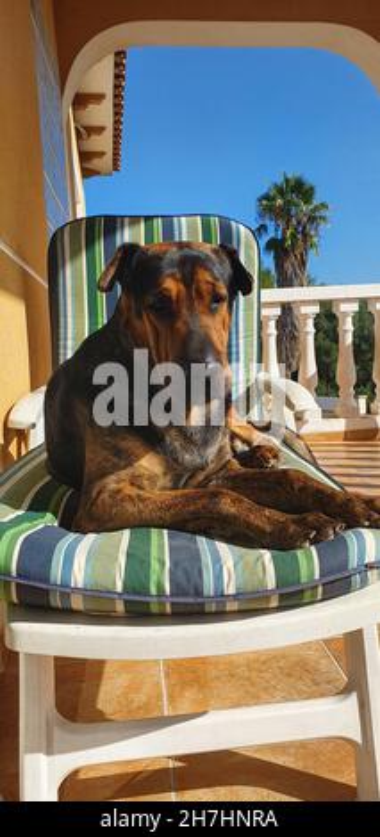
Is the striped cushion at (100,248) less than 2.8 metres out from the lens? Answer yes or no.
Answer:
Yes.
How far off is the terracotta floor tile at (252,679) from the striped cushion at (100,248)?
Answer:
97.9 centimetres.
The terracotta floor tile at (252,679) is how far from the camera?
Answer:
197.5 centimetres.
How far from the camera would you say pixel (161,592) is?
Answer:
131.5 centimetres.
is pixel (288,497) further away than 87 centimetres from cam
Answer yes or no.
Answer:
Yes.
